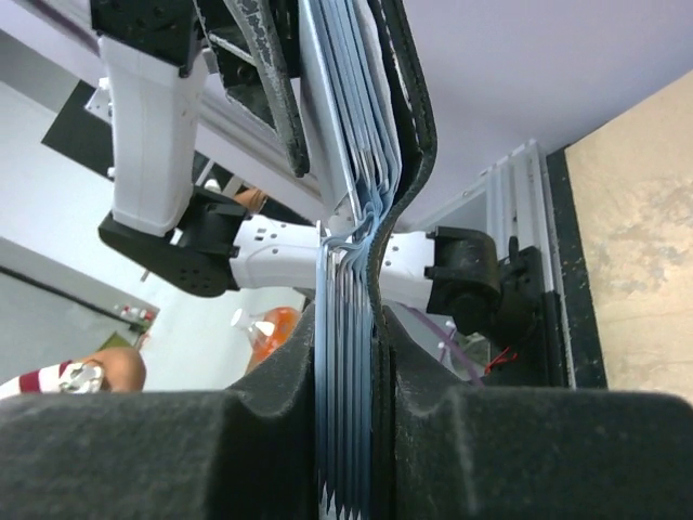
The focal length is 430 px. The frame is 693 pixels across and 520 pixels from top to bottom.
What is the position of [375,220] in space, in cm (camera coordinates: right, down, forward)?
(0.5, -1.0, 9.6)

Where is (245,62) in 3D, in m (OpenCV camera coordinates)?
(-0.043, -0.080, 0.166)

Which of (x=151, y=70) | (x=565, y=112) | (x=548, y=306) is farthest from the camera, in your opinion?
(x=565, y=112)

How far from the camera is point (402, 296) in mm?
416

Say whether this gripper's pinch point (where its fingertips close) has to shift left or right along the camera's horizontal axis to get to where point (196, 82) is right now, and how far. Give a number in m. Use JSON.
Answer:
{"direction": "left", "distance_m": 0.109}

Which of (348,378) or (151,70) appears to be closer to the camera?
(348,378)

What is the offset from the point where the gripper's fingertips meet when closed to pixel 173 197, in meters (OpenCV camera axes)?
(-0.157, -0.076, 0.223)

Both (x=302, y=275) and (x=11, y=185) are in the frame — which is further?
(x=11, y=185)

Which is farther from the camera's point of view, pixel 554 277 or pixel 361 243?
pixel 554 277

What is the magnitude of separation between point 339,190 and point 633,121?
540 mm

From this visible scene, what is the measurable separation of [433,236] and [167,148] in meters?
0.25

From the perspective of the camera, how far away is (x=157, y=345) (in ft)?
8.23

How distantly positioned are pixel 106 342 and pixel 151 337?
0.772 ft

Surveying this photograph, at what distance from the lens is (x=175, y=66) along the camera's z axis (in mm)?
262

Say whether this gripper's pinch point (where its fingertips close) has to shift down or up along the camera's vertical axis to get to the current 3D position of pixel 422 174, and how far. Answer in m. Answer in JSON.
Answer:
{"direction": "up", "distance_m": 0.036}

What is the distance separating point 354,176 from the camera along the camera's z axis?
95mm

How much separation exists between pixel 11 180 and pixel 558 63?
2.83 metres

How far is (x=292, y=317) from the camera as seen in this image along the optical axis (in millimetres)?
706

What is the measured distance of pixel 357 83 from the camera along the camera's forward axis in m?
0.09

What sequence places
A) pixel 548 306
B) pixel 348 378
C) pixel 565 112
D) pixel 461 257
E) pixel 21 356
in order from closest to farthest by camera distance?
pixel 348 378 < pixel 461 257 < pixel 548 306 < pixel 565 112 < pixel 21 356

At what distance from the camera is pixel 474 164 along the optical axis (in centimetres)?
67.9

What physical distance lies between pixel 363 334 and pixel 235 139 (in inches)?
26.00

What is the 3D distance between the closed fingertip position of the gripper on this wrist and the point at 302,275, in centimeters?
27.6

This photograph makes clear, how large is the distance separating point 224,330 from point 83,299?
0.81 meters

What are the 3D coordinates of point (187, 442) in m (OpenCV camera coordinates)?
(-0.013, 0.014, 0.033)

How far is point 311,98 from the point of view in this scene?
10.4 cm

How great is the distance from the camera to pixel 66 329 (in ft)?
7.71
